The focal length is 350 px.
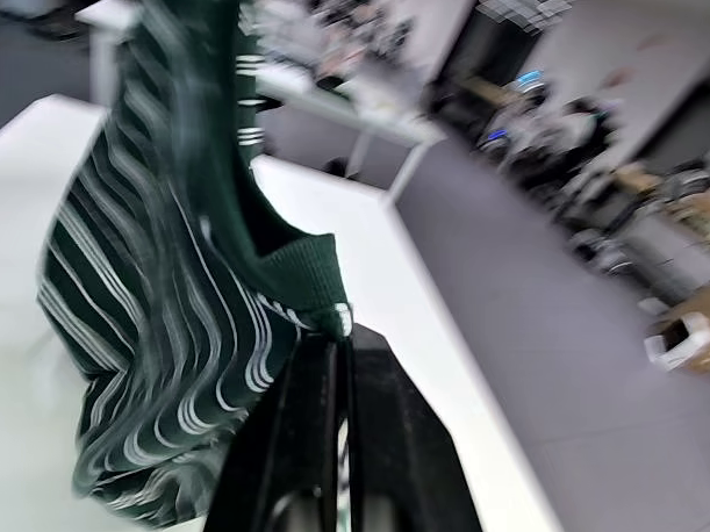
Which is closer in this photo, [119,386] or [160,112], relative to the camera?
[160,112]

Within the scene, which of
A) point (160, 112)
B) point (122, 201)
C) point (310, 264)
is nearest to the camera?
point (310, 264)

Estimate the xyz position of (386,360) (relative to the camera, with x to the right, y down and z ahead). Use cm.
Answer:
(0.7, 2.0, 7.4)

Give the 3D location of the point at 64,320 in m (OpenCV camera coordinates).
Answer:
(-0.174, 0.032, 0.210)

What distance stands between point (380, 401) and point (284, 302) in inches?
1.59

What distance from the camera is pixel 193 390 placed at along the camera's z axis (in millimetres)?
137

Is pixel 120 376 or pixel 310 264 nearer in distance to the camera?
pixel 310 264

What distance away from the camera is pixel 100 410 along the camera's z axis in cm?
22.3

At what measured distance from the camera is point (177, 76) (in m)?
0.112

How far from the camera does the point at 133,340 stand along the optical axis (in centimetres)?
20.5

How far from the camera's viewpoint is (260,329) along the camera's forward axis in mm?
104

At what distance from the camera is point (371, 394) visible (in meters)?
0.065

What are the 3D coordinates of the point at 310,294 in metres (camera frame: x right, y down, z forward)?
(-0.011, 0.007, 0.085)

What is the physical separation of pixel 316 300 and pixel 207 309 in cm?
6.4

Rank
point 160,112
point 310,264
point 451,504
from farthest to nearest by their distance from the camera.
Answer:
1. point 160,112
2. point 310,264
3. point 451,504

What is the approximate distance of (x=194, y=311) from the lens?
0.137 metres

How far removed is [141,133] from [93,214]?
67mm

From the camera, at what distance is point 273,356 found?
0.100 metres

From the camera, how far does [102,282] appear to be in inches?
7.98

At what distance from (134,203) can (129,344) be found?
0.097 metres

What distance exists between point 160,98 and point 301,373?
0.347 feet

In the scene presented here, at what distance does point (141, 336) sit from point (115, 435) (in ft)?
0.173

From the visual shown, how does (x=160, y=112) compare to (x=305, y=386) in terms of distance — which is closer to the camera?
(x=305, y=386)
